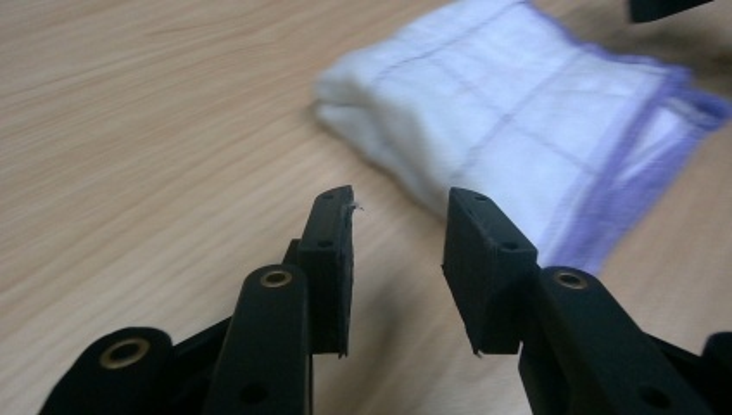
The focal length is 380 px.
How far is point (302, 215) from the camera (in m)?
0.144
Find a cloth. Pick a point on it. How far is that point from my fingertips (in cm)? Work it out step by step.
Where the fingertips would meet: pixel (399, 214), depth ≈ 11.2 cm
Cloth: pixel (491, 108), depth ≈ 15.1 cm
Ahead = object depth - fingertip depth = 15.1 - 11.2 = 3.9 cm
Right of the fingertips ≈ 4.1 cm
Down from the fingertips ≈ -4.2 cm
Straight-line distance = √(ahead² + right² + down²) = √(3.9² + 4.1² + (-4.2)²) = 7.0 cm
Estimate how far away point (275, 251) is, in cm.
13.5
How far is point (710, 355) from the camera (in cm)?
5.6
